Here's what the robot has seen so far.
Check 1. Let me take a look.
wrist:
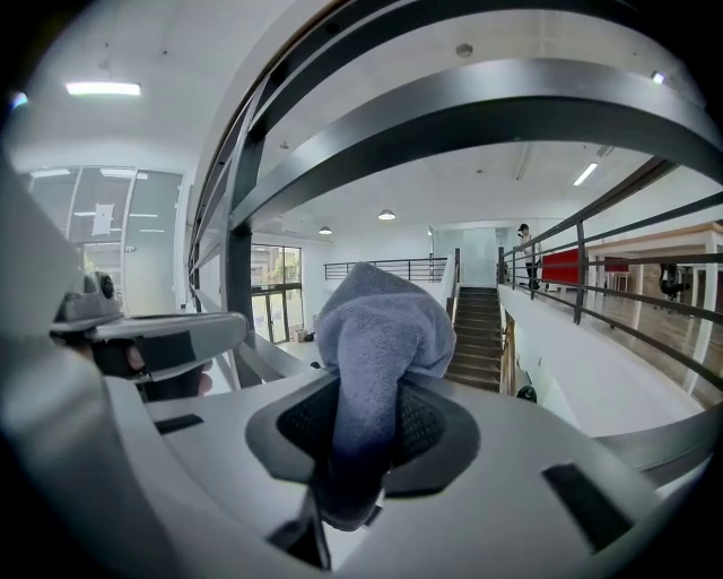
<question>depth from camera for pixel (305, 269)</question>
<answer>8.16 metres.</answer>
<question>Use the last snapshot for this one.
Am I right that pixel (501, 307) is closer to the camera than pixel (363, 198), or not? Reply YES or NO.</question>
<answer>YES.</answer>
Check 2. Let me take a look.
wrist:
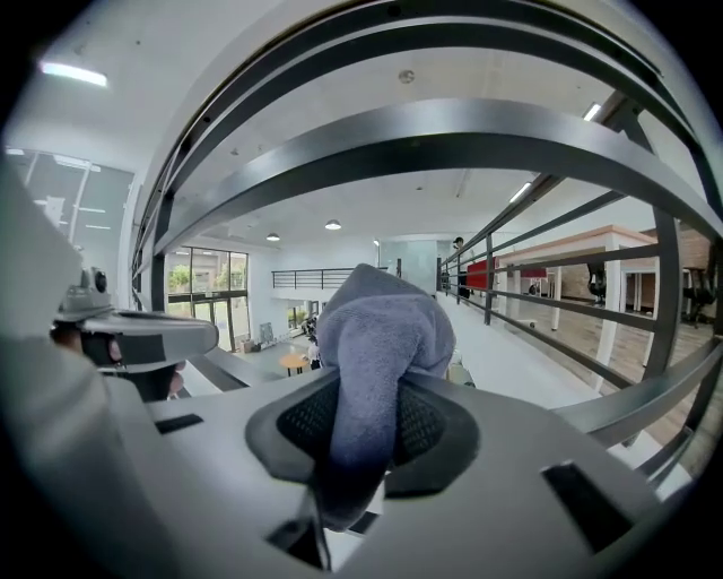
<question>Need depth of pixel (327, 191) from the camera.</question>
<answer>5.44 metres.</answer>
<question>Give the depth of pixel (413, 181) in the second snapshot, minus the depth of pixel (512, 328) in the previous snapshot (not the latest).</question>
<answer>2.01 metres.</answer>
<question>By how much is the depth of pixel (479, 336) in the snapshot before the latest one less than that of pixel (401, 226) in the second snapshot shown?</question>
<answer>2.46 metres.</answer>
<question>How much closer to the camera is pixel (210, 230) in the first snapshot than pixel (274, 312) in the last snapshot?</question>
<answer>3.97 metres.</answer>
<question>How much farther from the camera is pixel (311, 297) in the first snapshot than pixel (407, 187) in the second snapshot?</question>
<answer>3.21 metres.</answer>
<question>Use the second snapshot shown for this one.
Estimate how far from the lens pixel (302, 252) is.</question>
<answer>7.79 metres.</answer>
